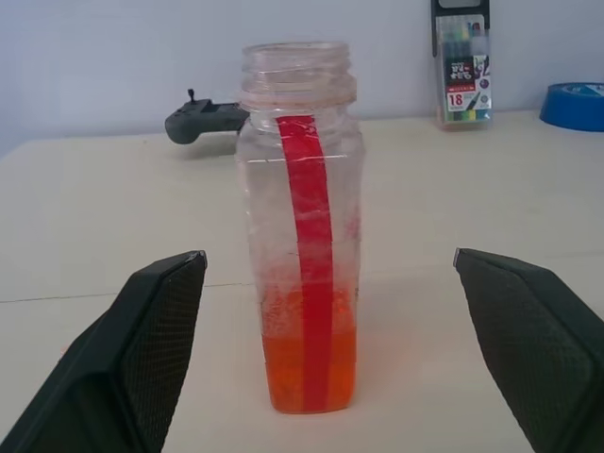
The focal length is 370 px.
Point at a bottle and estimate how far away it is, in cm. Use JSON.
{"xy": [300, 150], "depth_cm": 11.6}
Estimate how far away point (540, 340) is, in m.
0.068
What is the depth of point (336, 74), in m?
0.118
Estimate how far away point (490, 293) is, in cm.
8.5
